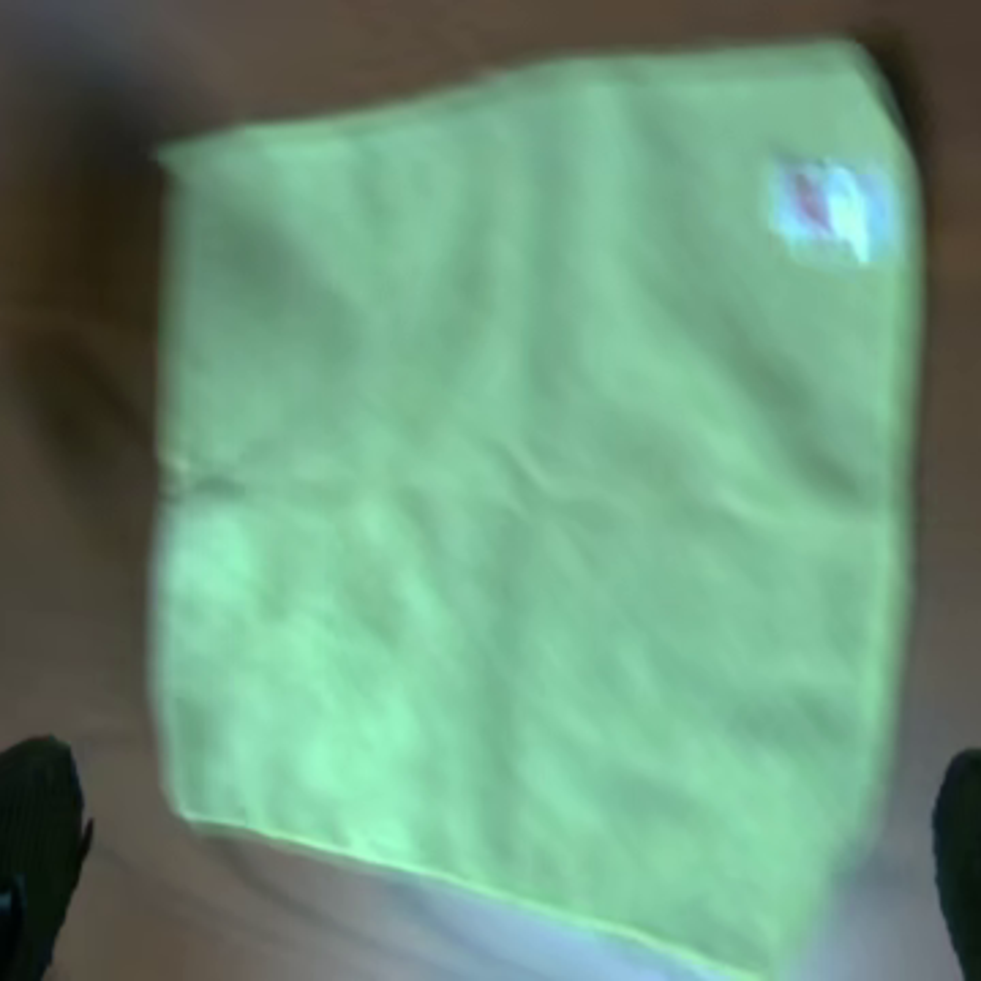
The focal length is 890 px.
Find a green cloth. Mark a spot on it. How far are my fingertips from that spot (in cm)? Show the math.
Where the fingertips would meet: pixel (496, 811), depth ≈ 9.5 cm
Green cloth: pixel (540, 396), depth ≈ 31.8 cm
Ahead = object depth − fingertip depth = 31.8 − 9.5 = 22.3 cm
Right of the fingertips ≈ 1.5 cm
Down from the fingertips ≈ -6.7 cm
Distance = √(ahead² + right² + down²) = √(22.3² + 1.5² + (-6.7)²) = 23.3 cm
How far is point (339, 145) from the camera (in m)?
0.34
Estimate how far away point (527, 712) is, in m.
0.33
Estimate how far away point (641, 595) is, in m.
0.31
